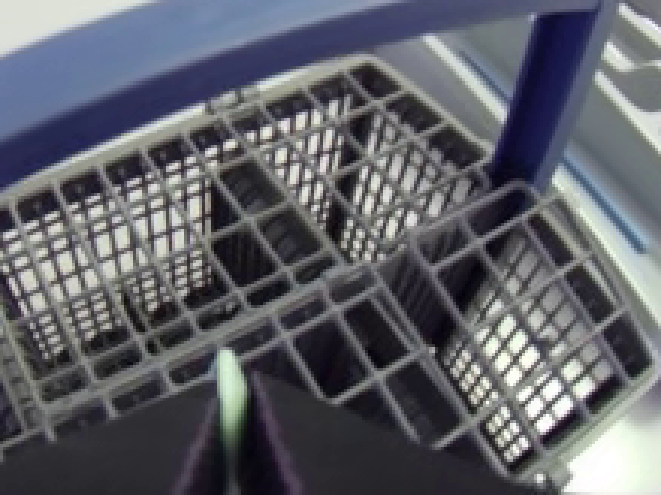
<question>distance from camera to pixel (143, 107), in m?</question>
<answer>Maybe 0.083m.</answer>
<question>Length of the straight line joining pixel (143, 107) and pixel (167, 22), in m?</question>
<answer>Best guess: 0.013m.</answer>
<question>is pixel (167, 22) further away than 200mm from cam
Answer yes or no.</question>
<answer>no</answer>
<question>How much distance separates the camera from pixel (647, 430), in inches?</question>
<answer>I'd estimate 11.9in.</answer>
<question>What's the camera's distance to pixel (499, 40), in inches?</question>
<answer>16.3in or so.</answer>
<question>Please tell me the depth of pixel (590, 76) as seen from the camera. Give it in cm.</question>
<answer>It's about 16.4cm away.</answer>
